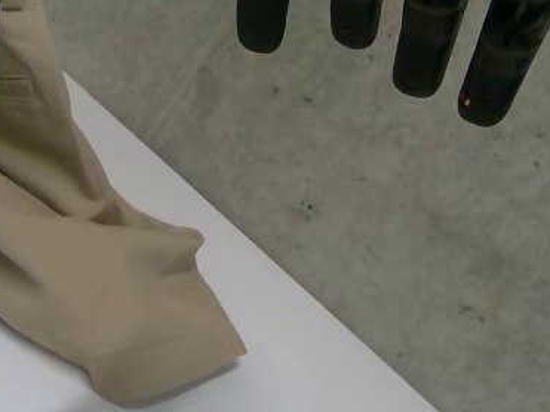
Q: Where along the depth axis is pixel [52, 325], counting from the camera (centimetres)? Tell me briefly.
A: From the lens, pixel [52, 325] is about 35.7 cm away.
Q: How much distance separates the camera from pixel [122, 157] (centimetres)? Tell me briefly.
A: Pixel [122, 157] is at a depth of 65.7 cm.
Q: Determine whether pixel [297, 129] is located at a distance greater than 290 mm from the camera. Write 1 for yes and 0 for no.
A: 1
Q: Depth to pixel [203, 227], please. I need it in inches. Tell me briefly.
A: The camera is separated from pixel [203, 227] by 25.3 in.
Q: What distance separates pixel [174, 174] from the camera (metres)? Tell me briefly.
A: Pixel [174, 174] appears at a camera distance of 0.706 m.
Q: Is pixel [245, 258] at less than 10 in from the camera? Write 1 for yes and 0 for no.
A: 0
